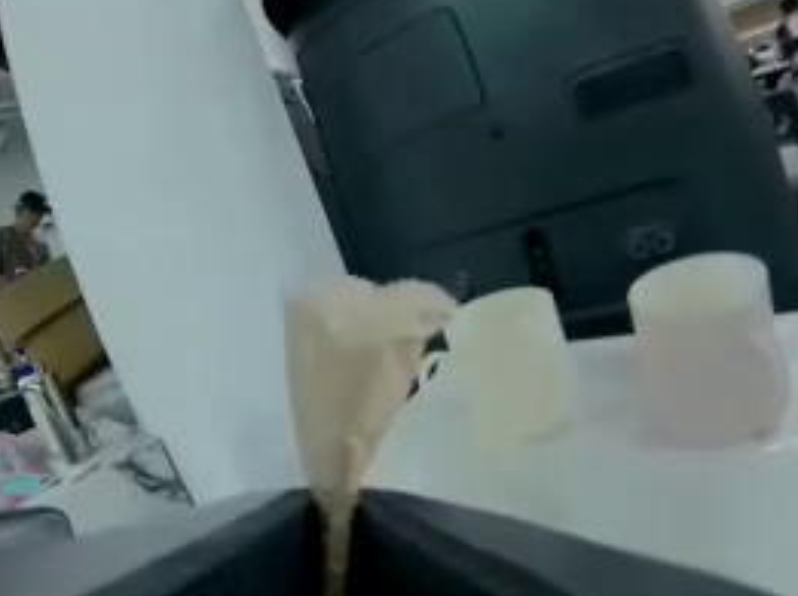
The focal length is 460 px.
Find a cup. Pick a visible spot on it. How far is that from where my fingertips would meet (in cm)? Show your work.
Where the fingertips would meet: pixel (311, 474), depth ≈ 10.7 cm
Cup: pixel (506, 340), depth ≈ 30.2 cm
Ahead = object depth - fingertip depth = 30.2 - 10.7 = 19.5 cm
Right of the fingertips ≈ 12.0 cm
Down from the fingertips ≈ 0.4 cm
Distance = sqrt(ahead^2 + right^2 + down^2) = sqrt(19.5^2 + 12.0^2 + 0.4^2) = 22.9 cm
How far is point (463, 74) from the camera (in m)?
0.477
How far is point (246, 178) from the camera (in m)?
0.497
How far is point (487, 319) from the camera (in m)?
0.347
